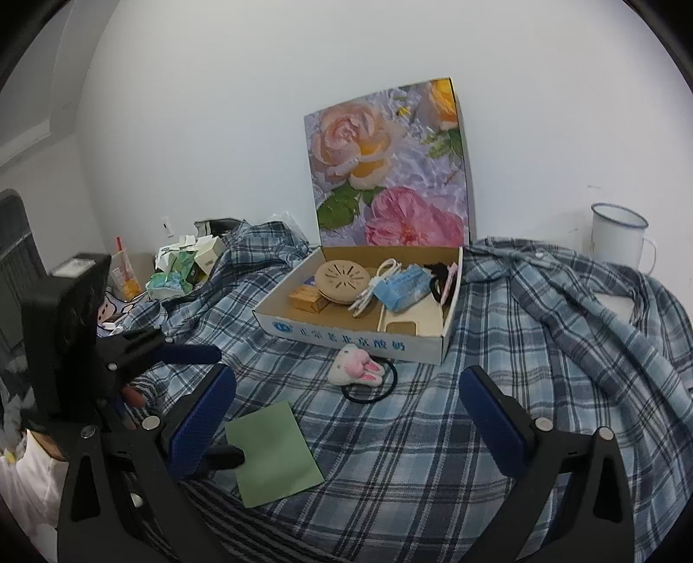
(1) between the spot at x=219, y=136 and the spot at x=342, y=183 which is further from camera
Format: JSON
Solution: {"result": "spot at x=219, y=136"}
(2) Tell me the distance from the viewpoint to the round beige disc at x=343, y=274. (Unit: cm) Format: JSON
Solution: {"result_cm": 37.7}
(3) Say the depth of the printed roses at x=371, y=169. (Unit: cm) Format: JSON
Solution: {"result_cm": 42.2}
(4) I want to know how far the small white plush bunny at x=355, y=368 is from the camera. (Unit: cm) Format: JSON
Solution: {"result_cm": 23.2}
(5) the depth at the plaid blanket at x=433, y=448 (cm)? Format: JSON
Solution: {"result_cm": 16.7}
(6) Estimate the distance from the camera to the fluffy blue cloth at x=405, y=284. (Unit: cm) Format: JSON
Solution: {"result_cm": 30.6}
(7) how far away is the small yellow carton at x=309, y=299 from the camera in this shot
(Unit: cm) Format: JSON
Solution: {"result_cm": 36.0}
